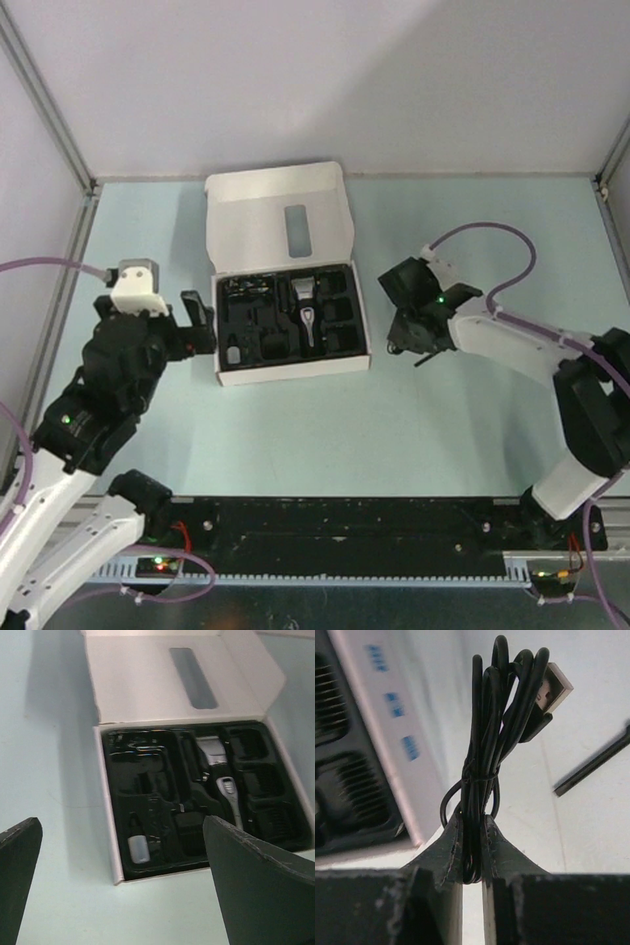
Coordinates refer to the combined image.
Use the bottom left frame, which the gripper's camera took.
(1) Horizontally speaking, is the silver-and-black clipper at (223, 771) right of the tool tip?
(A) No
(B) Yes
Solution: (B)
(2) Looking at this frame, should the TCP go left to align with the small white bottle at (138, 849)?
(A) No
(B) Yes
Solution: (A)
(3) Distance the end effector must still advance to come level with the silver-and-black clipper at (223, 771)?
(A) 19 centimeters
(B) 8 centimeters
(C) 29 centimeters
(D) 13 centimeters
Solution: (A)
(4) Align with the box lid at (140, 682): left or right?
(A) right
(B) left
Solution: (A)
